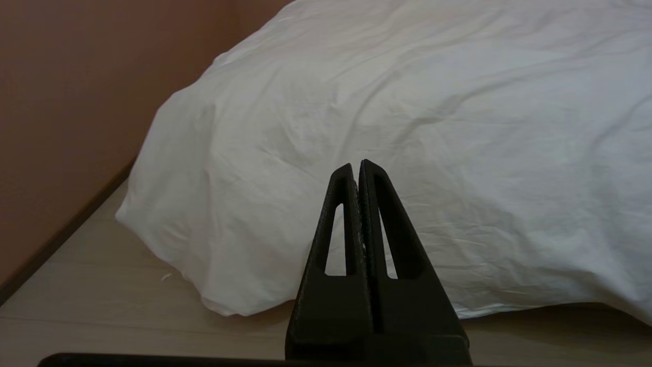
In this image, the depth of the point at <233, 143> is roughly 55 cm.
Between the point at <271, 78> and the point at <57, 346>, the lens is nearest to the point at <271, 78>.
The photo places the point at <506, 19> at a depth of 75 cm.
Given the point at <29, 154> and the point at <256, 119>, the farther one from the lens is the point at <29, 154>.
